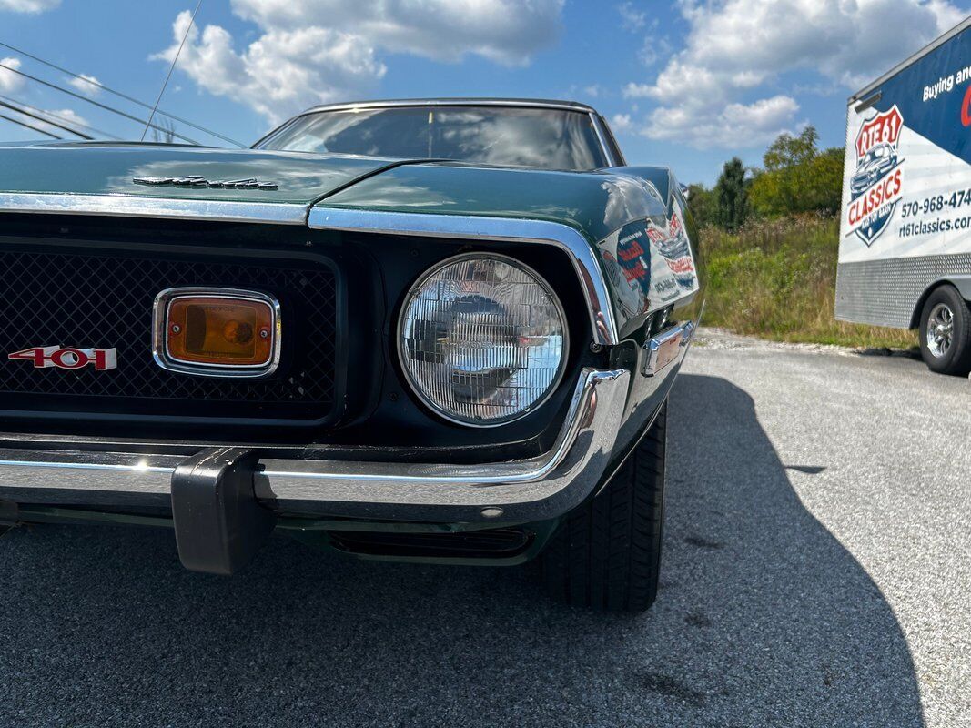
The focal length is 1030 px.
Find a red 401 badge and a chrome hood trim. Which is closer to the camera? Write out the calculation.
Red 401 badge: pixel (68, 358), depth ≈ 123.3 cm
Chrome hood trim: pixel (491, 231), depth ≈ 108.7 cm
Depths: 108.7 < 123.3
Closer: chrome hood trim
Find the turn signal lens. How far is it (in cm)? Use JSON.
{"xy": [219, 331], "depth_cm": 118.5}
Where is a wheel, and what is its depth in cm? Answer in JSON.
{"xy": [613, 535], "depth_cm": 141.6}
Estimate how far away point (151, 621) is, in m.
1.432
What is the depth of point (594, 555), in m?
1.431
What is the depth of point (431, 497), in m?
1.087
